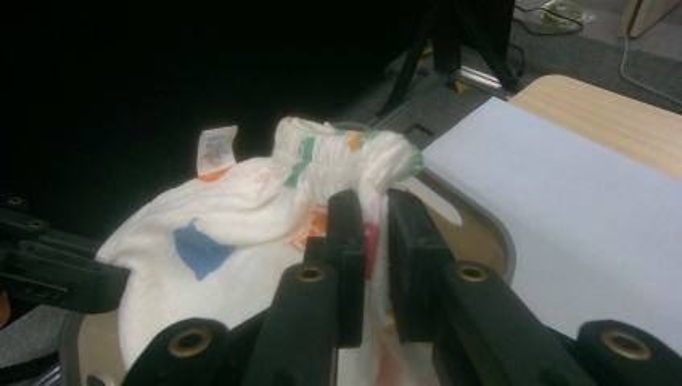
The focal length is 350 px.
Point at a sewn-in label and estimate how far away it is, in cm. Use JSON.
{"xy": [217, 148], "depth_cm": 18.2}
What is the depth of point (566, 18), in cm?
153.0
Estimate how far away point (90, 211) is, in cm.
94.6
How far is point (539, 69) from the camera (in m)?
1.390
